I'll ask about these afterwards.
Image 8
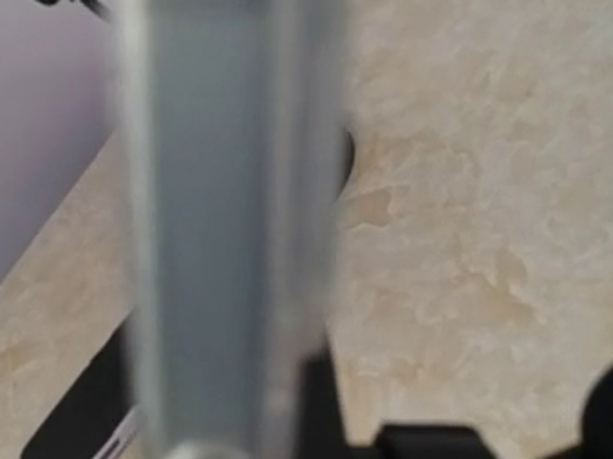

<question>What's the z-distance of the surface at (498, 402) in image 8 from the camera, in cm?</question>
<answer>41.7</answer>
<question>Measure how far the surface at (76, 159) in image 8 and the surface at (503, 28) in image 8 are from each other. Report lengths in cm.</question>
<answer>43.0</answer>
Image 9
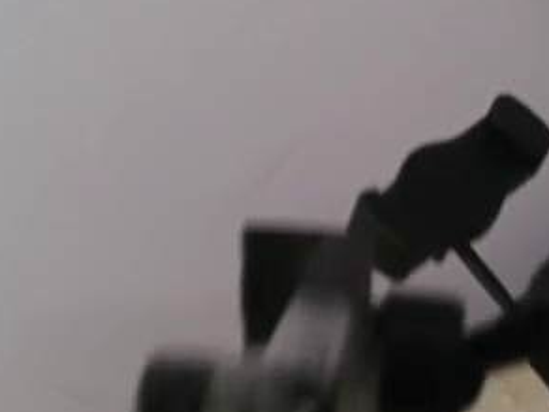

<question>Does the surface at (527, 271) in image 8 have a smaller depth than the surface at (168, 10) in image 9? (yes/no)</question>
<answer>Yes</answer>
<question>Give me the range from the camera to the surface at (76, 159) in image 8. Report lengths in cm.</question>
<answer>83.3</answer>
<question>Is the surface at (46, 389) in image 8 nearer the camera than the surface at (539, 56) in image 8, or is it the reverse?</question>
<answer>surface at (539, 56) in image 8</answer>
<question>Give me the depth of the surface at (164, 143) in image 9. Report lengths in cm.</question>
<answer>60.3</answer>
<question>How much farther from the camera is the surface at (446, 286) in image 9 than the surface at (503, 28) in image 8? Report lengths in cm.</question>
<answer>8.9</answer>
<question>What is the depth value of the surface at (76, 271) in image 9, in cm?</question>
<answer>61.0</answer>
